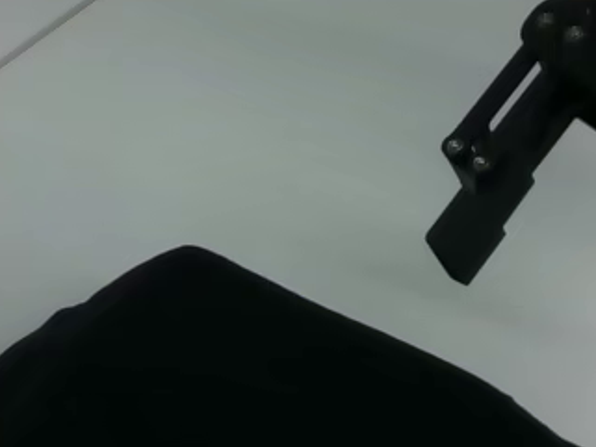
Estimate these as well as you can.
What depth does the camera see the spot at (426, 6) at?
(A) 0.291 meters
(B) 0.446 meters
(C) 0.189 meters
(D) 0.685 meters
D
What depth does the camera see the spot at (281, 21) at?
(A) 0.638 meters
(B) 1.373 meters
A
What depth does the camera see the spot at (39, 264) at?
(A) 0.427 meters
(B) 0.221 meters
A
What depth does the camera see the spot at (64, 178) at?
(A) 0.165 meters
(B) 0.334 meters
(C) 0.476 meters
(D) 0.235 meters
C
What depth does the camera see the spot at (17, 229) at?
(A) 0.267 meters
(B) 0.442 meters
B
